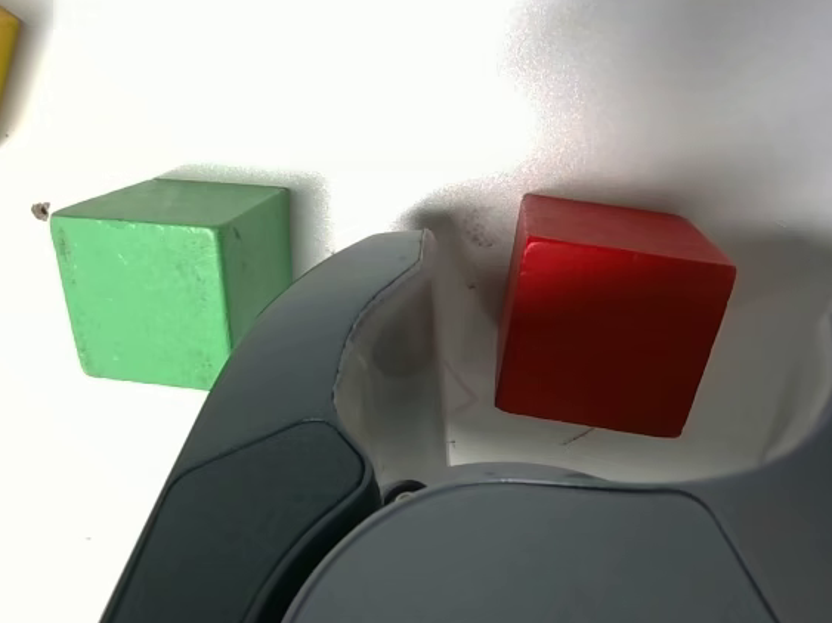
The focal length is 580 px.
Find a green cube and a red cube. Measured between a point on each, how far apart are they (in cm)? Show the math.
Green cube: at (167, 281), depth ≈ 12.4 cm
Red cube: at (616, 312), depth ≈ 11.1 cm
Difference across the image ≈ 9.3 cm
Depth difference = 12.4 − 11.1 = 1.3 cm
Total distance = √(difference across the image² + depth difference²) = √(9.3² + 1.3²) = 9.4 cm
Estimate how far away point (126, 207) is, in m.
0.13
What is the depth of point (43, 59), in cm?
14.9
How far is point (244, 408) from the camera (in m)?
0.08
